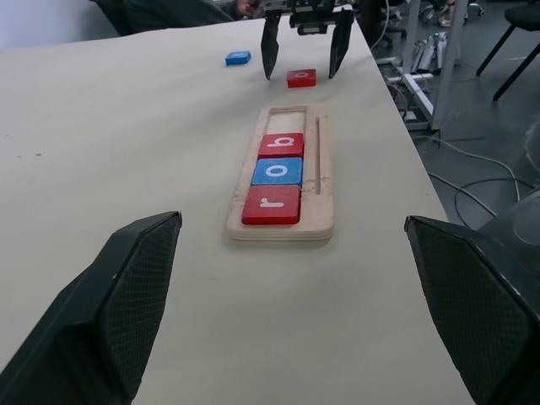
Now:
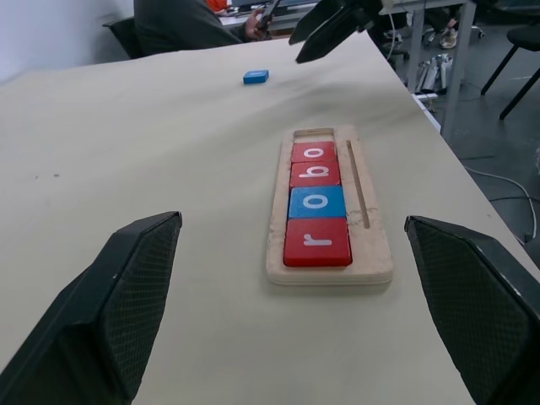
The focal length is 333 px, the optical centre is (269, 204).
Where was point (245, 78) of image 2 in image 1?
[227, 59]
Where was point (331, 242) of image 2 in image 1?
[283, 204]
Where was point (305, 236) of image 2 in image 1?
[262, 200]
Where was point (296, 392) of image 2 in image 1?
[241, 320]
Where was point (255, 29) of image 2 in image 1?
[247, 5]
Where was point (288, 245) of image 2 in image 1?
[247, 207]
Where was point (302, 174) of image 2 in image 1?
[270, 147]
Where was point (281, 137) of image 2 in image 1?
[257, 114]
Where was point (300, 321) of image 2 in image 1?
[252, 269]
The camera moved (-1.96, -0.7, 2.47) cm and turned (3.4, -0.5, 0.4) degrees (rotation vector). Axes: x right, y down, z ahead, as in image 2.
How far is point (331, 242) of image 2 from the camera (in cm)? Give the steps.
In image 1: (283, 204)
Lens distortion: small
With the camera's turn undone = (283, 204) rotated by (-3.4, 0.5, -0.4) degrees = (286, 224)
Parallax in x = 286 - 331 = -45 px
Pixels from centre = 286 - 269 = 17 px
Depth = (focal length * move right - pixels from centre * move ahead) / parallax = (333 * (-1.96) - 17 * 2.47) / (-45) = (-652.68 - 41.99) / (-45) = -694.67 / (-45) = 15.4 cm
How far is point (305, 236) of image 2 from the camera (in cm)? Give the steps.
In image 1: (262, 200)
Lens distortion: small
With the camera's turn undone = (262, 200) rotated by (-3.4, 0.5, -0.4) degrees = (265, 220)
Parallax in x = 265 - 305 = -40 px
Pixels from centre = 265 - 269 = -4 px
Depth = (focal length * move right - pixels from centre * move ahead) / parallax = (333 * (-1.96) - (-4) * 2.47) / (-40) = (-652.68 - (-9.88)) / (-40) = -642.8 / (-40) = 16.1 cm
